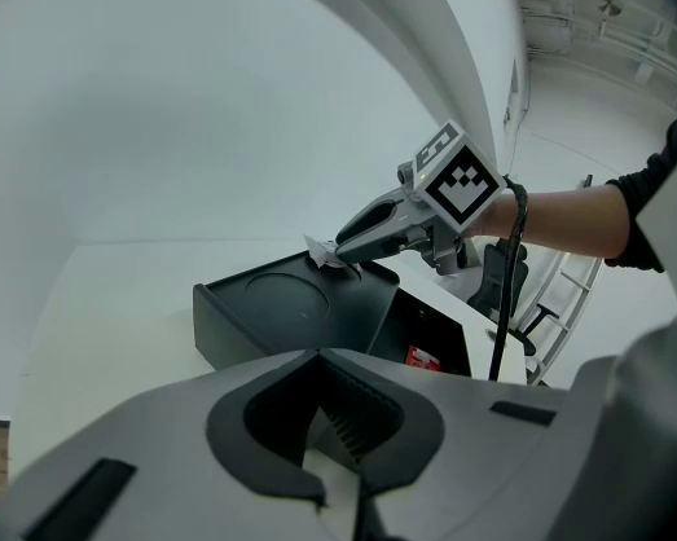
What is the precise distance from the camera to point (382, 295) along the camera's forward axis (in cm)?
25.1

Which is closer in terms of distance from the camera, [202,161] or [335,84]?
[202,161]

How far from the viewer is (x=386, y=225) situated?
20.7cm

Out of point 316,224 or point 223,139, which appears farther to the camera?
point 316,224

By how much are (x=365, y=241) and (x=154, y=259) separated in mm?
324

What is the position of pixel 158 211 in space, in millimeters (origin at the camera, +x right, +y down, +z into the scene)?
(-317, -101, 252)

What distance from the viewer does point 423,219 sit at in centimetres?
17.6

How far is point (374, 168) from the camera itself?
1.847 ft

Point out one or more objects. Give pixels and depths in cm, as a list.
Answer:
- lid (289, 300): 18.4 cm

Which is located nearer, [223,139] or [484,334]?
[223,139]

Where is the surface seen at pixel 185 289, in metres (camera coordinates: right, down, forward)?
(-0.208, 0.029, 0.221)

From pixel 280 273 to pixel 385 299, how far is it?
0.433 feet

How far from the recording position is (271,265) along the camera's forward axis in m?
0.219

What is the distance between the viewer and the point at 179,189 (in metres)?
0.261

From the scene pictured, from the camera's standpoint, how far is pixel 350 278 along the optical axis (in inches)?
10.25

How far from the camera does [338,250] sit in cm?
24.0

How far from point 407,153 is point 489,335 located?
2.069 ft

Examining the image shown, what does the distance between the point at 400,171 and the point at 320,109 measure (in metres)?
0.307
